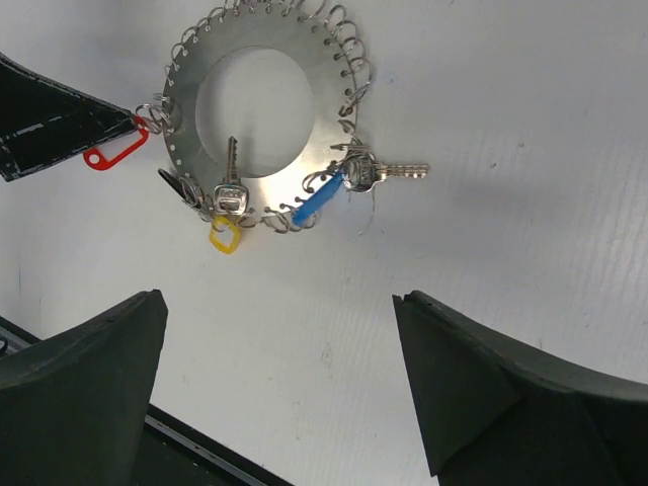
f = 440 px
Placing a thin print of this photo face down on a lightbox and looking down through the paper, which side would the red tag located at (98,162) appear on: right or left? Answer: right
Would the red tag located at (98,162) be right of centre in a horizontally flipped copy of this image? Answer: yes
